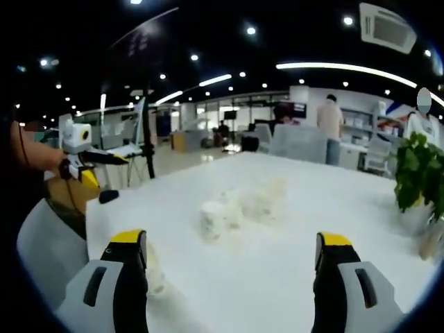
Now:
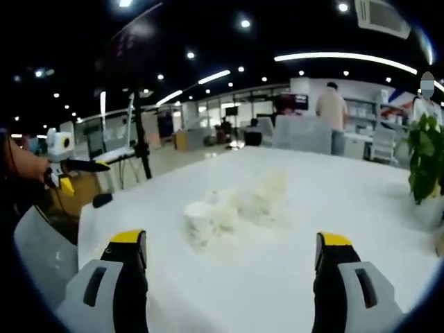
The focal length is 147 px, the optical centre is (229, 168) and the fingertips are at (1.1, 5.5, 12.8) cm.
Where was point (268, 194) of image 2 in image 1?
[269, 197]
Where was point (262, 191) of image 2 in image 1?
[264, 194]
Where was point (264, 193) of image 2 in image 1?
[266, 196]
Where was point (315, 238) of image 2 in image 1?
[315, 238]
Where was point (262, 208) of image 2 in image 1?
[265, 208]
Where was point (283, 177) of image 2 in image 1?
[282, 183]
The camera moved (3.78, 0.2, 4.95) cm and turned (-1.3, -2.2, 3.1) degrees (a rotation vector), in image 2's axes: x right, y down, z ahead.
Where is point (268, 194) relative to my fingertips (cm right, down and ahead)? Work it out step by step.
Match in image 1: (269, 197)
Lens distortion: too large to triangulate
Depth by eye: about 27.0 cm
Right of the camera: about 7.4 cm
Down from the camera: about 4.8 cm
Offset = (right, down, depth) - fingertips = (7.4, 4.8, 27.0) - (1.1, 5.5, 12.8) = (6.3, -0.7, 14.2) cm
Is that point where the fingertips would close? no
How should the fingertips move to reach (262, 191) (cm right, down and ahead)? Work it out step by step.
Match in image 1: (264, 194)
Lens distortion: too large to triangulate
Depth by eye: about 28.1 cm
Right of the camera: about 6.6 cm
Down from the camera: about 4.5 cm
Offset = (right, down, depth) - fingertips = (6.6, 4.5, 28.1) - (1.1, 5.5, 12.8) = (5.5, -1.0, 15.3) cm
Is that point where the fingertips would close? no
